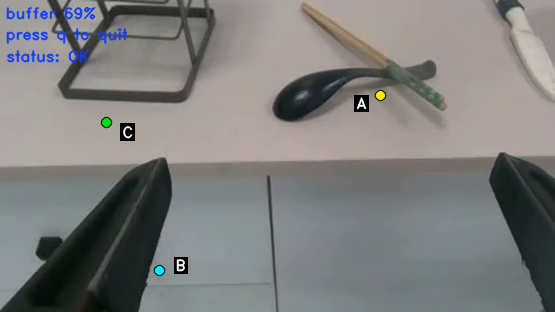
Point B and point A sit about 0.301 metres from each other.
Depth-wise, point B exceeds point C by 0.125 metres.
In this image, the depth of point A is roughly 0.378 metres.
